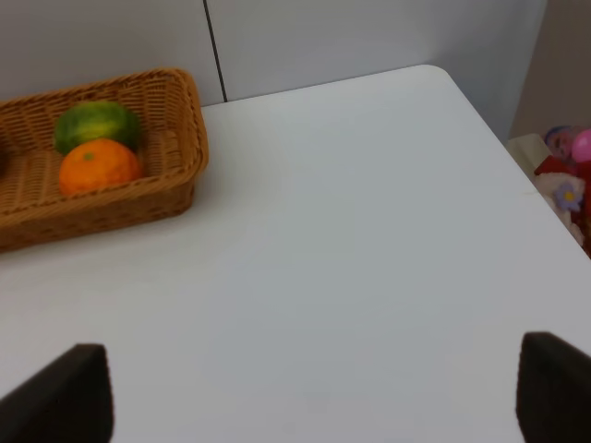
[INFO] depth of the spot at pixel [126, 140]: 22.0 in
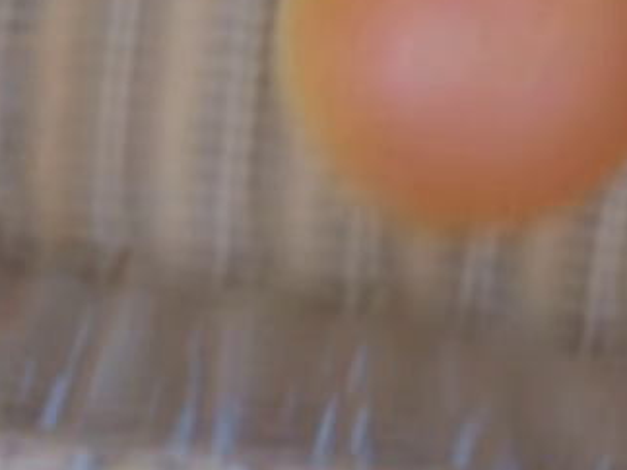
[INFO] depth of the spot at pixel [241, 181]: 9.3 in
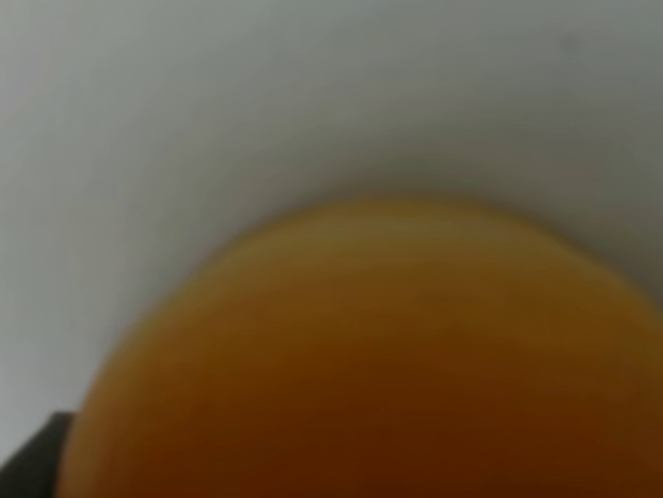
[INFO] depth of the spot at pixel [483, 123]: 4.9 in
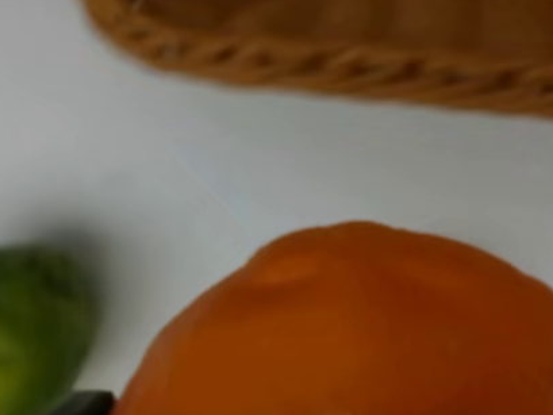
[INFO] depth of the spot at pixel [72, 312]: 10.9 in
